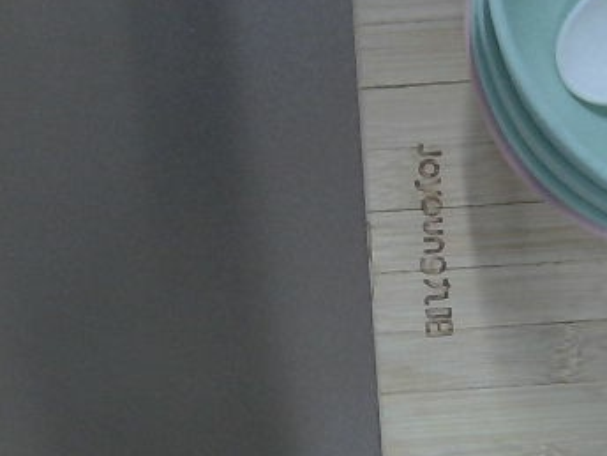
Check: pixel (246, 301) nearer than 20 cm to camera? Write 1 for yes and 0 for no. 0
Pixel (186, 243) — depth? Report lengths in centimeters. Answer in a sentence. Measured from the camera, pixel (186, 243) is 31.3 cm away.
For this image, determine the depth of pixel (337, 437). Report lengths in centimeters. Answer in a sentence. Along the camera's viewing axis, pixel (337, 437) is 30.5 cm out.
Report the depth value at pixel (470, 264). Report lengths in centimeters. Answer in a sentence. The camera is separated from pixel (470, 264) by 29.2 cm.
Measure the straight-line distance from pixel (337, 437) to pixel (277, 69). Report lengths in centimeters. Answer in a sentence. As the crow flies, pixel (337, 437) to pixel (277, 69) is 14.0 cm.
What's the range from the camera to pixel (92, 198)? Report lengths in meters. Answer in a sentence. From where the picture was taken, pixel (92, 198) is about 0.317 m away.
